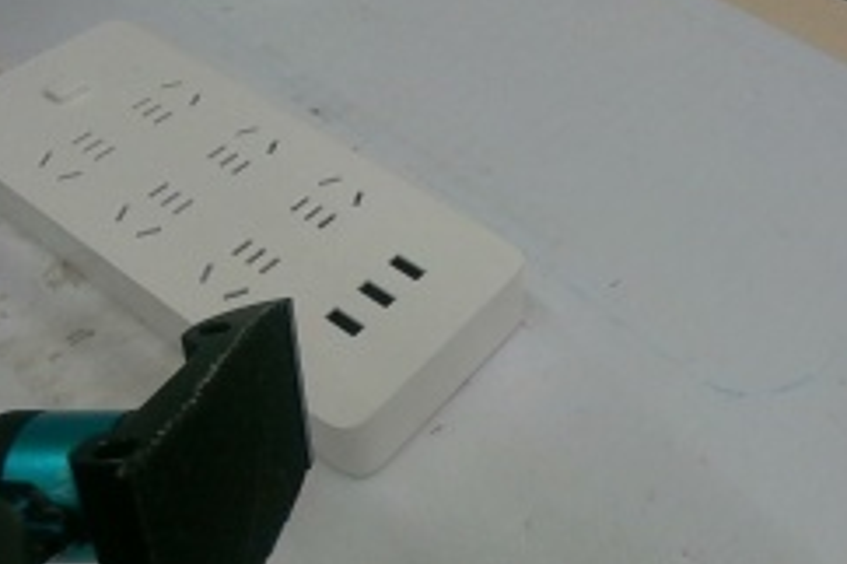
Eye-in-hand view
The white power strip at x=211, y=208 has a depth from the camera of 25.1 centimeters.
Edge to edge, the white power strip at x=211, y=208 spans 9.0 centimeters.
